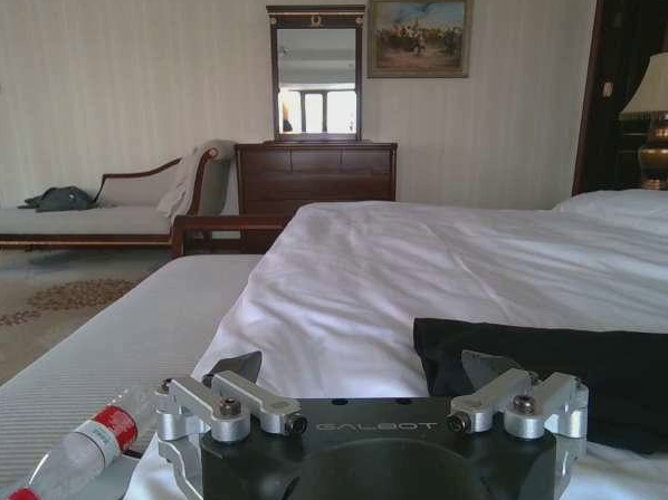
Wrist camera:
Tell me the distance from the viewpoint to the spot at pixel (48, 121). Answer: About 357.0 cm
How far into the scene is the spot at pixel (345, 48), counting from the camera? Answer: About 340.6 cm
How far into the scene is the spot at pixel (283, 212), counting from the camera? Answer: About 326.7 cm
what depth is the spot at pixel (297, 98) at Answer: About 349.8 cm
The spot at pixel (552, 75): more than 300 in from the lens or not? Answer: Nope
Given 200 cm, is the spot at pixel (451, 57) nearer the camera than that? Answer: Nope
